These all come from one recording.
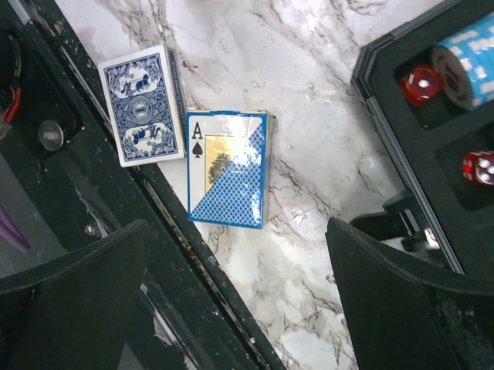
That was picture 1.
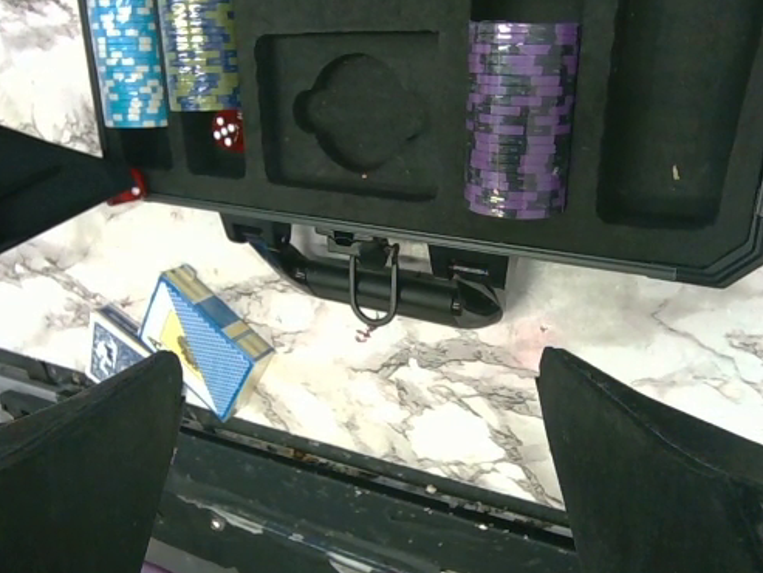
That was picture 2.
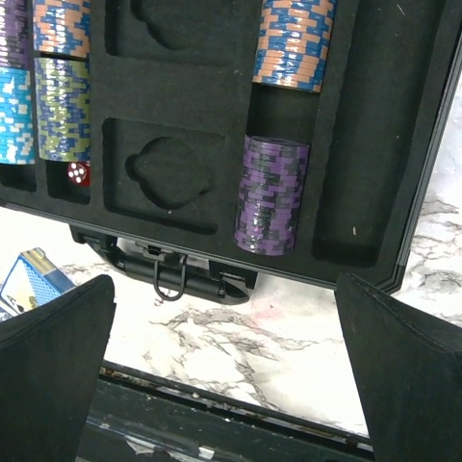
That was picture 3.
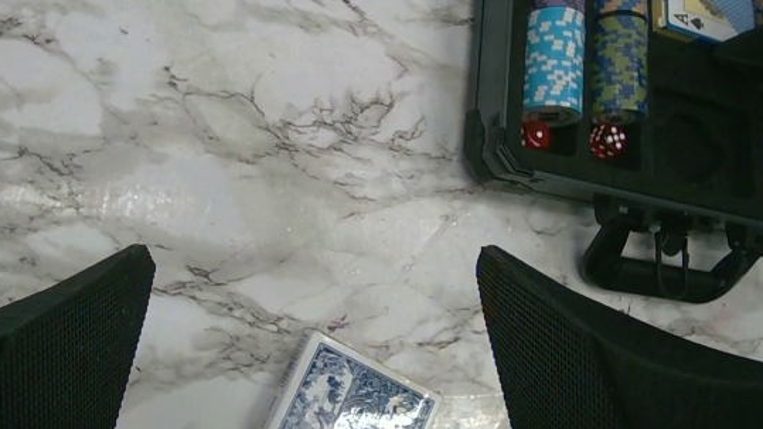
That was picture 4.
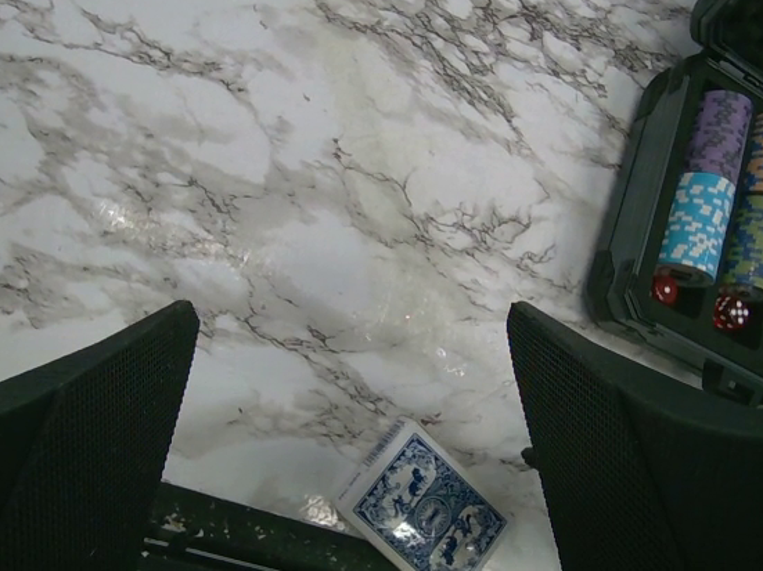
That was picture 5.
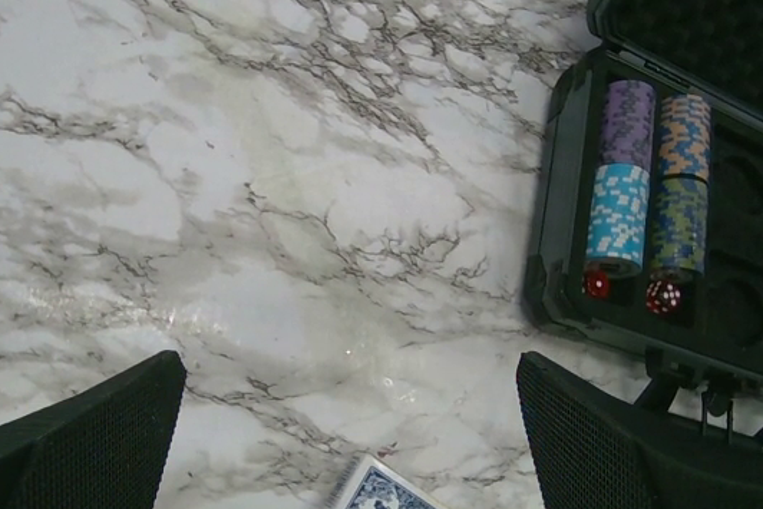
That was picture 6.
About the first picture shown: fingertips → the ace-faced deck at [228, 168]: 94 mm
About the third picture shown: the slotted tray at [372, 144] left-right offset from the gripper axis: right by 87 mm
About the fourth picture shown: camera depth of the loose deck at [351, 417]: 313 mm
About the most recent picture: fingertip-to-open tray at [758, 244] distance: 402 mm
